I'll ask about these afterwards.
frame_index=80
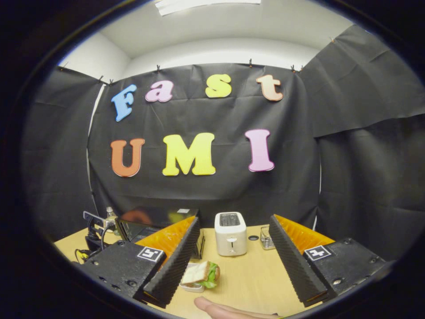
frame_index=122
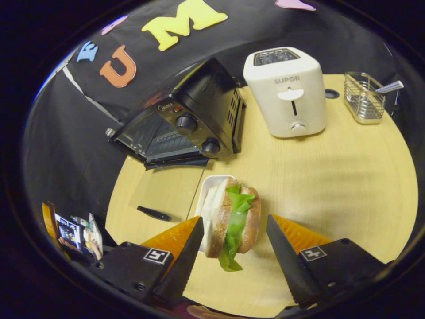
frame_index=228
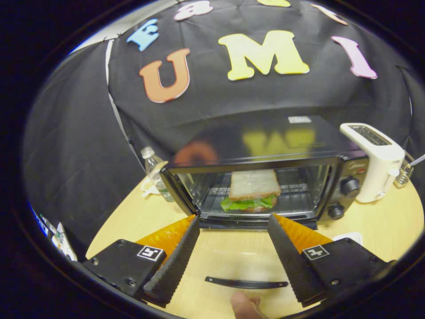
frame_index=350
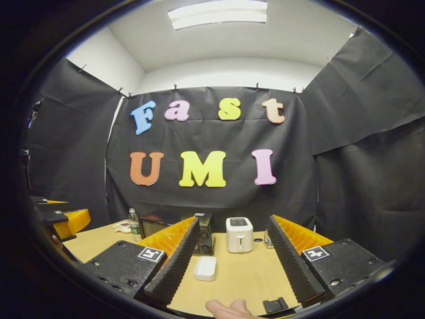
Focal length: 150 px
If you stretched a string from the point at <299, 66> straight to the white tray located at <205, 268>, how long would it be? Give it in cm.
298.1 cm
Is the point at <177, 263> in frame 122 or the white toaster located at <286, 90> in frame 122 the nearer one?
the point at <177, 263> in frame 122
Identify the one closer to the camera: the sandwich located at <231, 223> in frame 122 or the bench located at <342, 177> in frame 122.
the sandwich
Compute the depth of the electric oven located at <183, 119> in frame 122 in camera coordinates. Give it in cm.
20.4 cm
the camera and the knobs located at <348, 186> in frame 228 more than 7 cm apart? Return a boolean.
true
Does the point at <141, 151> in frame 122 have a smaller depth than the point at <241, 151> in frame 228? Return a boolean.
false
